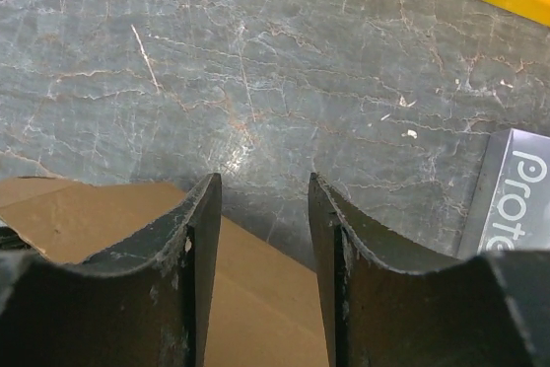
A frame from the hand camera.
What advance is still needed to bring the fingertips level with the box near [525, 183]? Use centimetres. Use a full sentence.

The approach depth from the fingertips to the box near [525, 183] is about 4.7 centimetres.

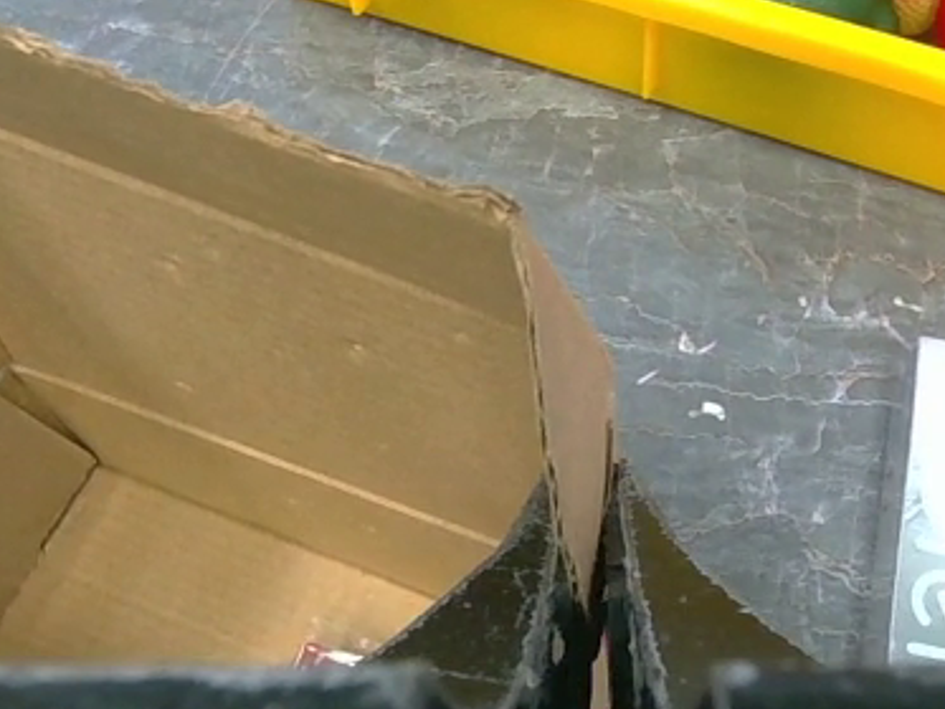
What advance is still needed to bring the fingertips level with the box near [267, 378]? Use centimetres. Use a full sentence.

The approach depth from the fingertips to the box near [267, 378] is about 4.4 centimetres.

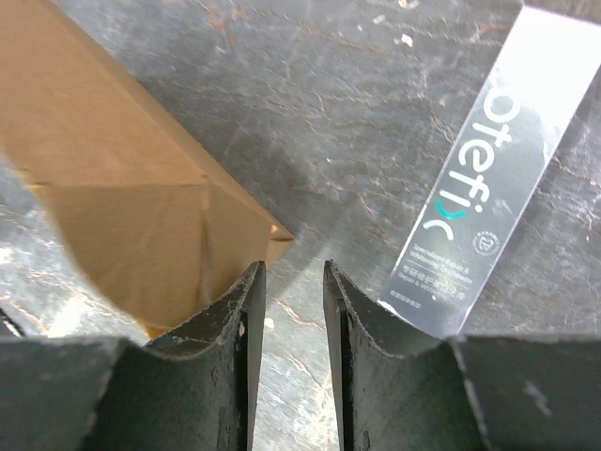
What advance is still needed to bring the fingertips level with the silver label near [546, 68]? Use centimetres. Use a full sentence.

The approach depth from the fingertips to the silver label near [546, 68] is about 8.7 centimetres.

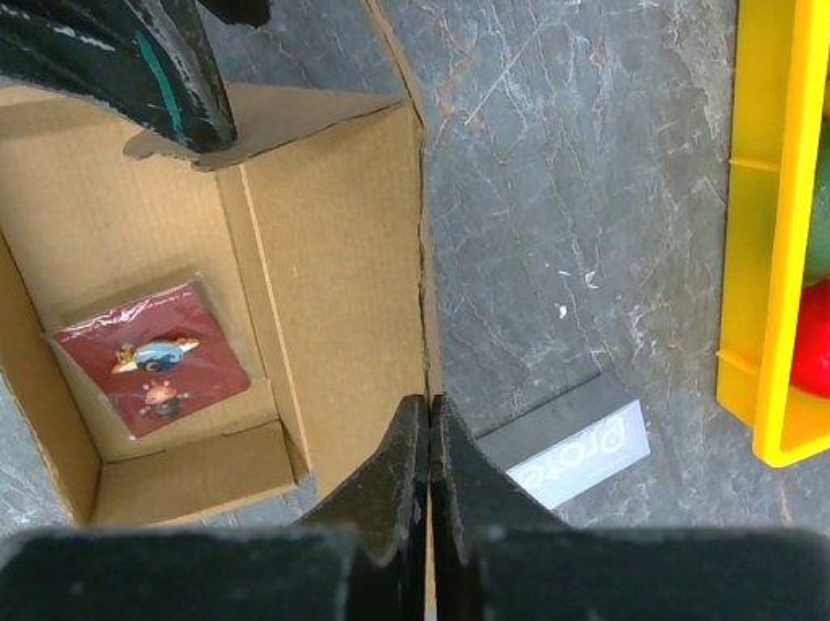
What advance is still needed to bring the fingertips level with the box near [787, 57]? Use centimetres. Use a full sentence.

The approach depth from the fingertips to the box near [787, 57] is about 21.3 centimetres.

